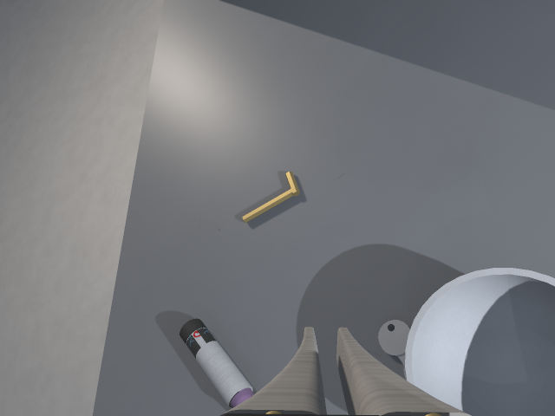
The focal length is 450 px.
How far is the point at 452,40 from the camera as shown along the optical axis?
11.80 inches

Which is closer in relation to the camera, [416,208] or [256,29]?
[416,208]

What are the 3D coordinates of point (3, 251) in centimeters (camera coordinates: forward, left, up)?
(170.3, 102.5, -16.4)

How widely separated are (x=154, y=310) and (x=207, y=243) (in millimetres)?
65

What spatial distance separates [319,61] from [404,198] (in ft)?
0.46

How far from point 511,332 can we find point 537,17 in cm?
19.0

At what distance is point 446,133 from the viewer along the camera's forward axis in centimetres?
27.7

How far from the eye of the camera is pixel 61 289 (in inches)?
57.11

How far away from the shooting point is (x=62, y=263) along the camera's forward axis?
149.8cm

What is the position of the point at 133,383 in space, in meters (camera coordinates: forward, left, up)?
(0.327, 0.104, -0.126)

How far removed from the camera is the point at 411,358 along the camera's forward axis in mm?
205

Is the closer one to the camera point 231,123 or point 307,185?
point 307,185

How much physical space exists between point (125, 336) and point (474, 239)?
25.8 cm

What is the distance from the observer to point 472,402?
21.4cm

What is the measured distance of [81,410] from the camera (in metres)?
1.22

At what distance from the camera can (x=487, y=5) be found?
0.30m

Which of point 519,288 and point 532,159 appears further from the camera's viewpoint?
point 532,159
